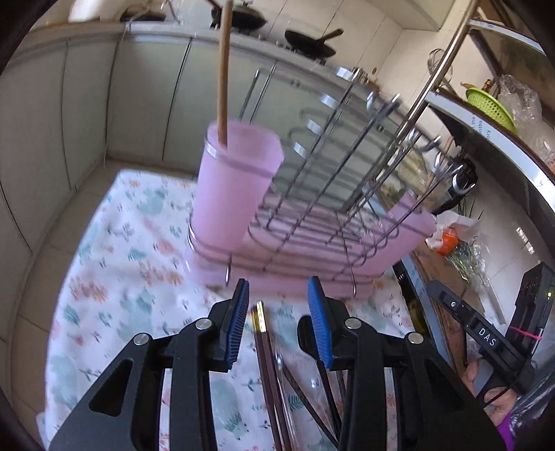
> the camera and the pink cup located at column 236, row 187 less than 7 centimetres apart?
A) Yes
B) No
B
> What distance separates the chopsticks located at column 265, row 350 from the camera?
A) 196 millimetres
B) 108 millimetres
A
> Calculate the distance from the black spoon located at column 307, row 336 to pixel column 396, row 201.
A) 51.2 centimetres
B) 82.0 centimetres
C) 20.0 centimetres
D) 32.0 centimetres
A
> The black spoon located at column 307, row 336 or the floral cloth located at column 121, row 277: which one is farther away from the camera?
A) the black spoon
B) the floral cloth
A
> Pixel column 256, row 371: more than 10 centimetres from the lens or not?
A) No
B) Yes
B
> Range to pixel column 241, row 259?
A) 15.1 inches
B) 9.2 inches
B
